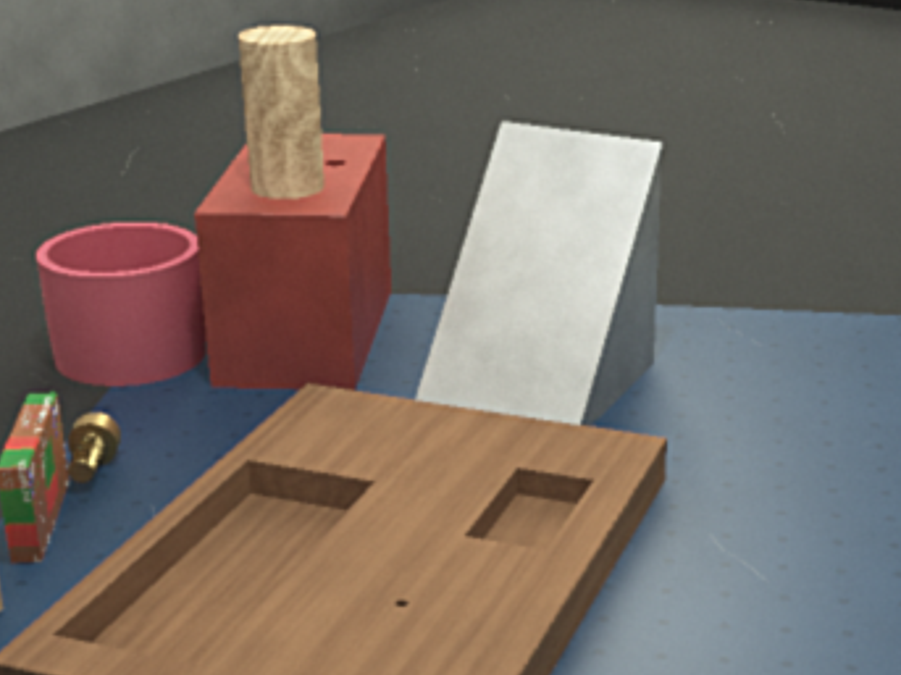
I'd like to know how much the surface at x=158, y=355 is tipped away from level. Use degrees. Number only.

87

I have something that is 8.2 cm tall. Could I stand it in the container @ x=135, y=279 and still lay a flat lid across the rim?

No.

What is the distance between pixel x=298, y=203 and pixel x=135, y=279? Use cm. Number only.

7.6

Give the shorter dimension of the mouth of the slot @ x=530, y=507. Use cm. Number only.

3.0

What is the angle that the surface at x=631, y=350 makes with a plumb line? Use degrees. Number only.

0

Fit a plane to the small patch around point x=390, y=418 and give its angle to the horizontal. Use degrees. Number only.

0

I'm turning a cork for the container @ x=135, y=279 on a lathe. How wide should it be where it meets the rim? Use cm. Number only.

6.1

